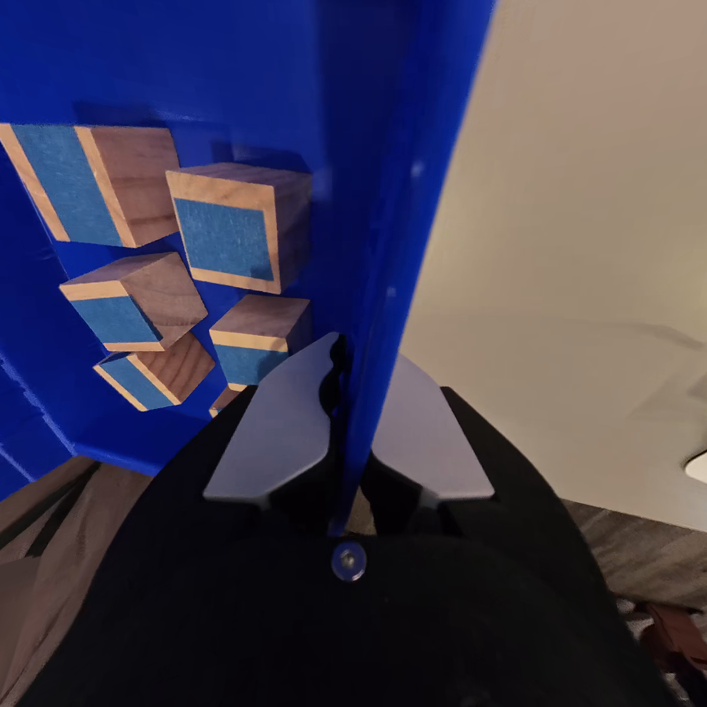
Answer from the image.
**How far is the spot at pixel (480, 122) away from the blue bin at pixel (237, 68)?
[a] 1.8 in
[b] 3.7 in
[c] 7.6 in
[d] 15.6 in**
c

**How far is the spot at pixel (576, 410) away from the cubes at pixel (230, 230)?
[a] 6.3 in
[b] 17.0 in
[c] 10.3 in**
b

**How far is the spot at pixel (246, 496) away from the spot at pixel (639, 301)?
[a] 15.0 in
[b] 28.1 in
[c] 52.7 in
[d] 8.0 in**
a

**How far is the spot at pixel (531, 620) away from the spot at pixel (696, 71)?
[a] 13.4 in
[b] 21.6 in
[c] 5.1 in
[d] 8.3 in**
a

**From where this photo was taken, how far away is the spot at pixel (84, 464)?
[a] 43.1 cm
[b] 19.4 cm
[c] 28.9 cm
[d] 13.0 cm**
a

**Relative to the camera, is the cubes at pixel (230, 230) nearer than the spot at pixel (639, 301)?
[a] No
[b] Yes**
b

